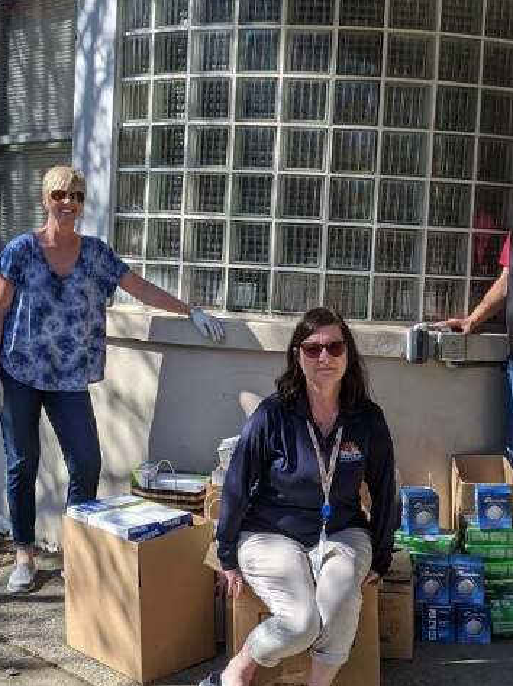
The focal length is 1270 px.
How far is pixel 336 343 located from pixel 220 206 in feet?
6.56

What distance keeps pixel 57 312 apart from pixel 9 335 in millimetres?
235

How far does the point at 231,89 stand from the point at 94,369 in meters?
1.47

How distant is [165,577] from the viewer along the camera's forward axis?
468 centimetres

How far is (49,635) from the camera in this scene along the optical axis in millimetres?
5231

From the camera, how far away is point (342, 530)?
4.33 metres

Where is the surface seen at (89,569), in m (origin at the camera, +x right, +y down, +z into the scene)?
(-0.63, 0.85, 4.86)

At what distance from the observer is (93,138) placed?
21.5 feet

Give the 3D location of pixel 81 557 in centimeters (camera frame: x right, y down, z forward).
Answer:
(-66, 81, 489)

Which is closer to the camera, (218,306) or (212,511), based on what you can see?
(212,511)

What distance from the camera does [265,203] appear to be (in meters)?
6.03

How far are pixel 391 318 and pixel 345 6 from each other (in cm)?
146

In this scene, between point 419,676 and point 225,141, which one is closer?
point 419,676

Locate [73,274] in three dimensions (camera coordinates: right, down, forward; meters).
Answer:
(-0.82, -0.31, 5.74)

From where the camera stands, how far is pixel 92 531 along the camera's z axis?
4798 mm

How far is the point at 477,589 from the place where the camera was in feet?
16.6

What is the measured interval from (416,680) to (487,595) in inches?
25.8

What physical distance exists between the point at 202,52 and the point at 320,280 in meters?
1.26

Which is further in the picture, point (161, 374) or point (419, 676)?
point (161, 374)

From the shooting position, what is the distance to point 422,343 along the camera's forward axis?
224 inches

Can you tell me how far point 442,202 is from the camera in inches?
233
